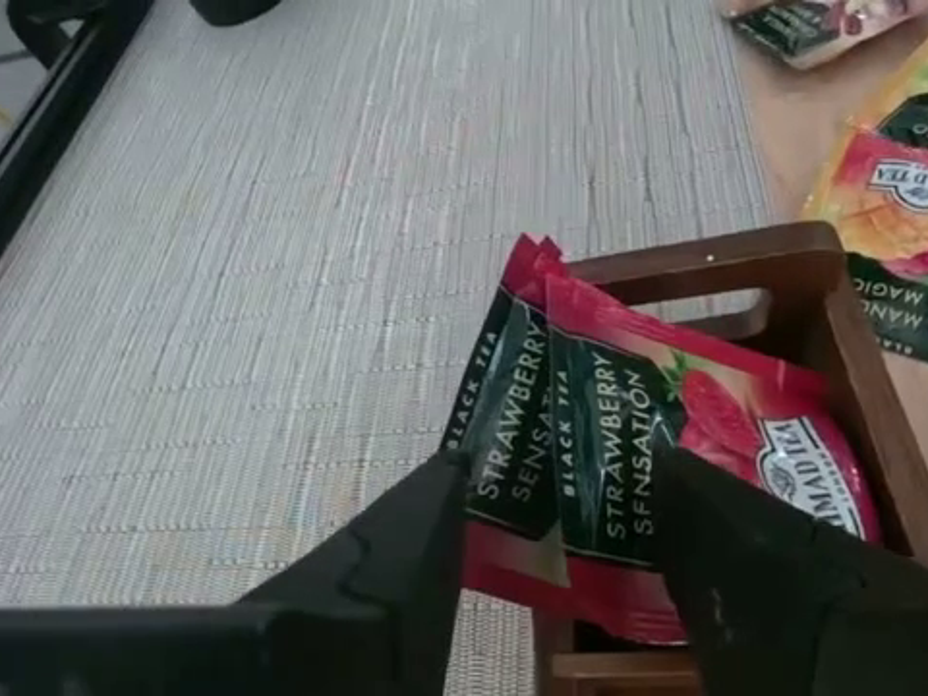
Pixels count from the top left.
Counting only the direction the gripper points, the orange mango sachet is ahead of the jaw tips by 9.8 cm.
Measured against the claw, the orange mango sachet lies right.
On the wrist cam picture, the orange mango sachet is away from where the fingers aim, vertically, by 2.6 cm up.
